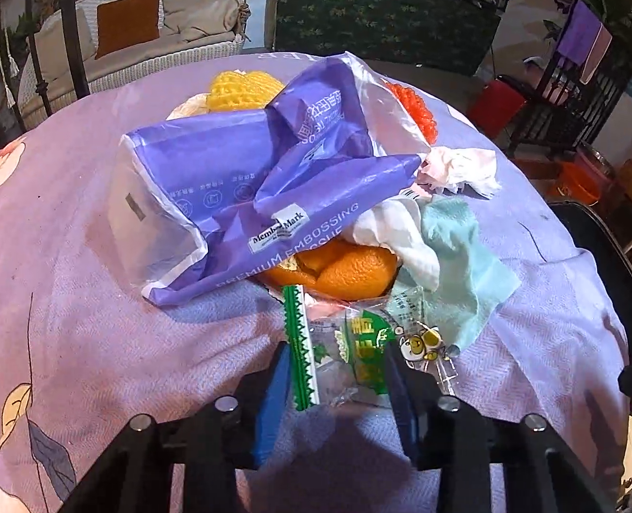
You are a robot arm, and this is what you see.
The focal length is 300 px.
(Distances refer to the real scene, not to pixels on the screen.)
The estimated distance from the point at (x=481, y=289) to the point at (x=333, y=494) is 4.8 inches.
The camera sees the point at (x=515, y=445) at a depth of 2.1 inches.
From the lens, the point at (x=329, y=104) is about 4.8 inches away.
The straight-line distance between the point at (x=330, y=193) and the point at (x=202, y=328) is 3.4 inches.
The camera sees the point at (x=333, y=494) at a depth of 3.3 inches.
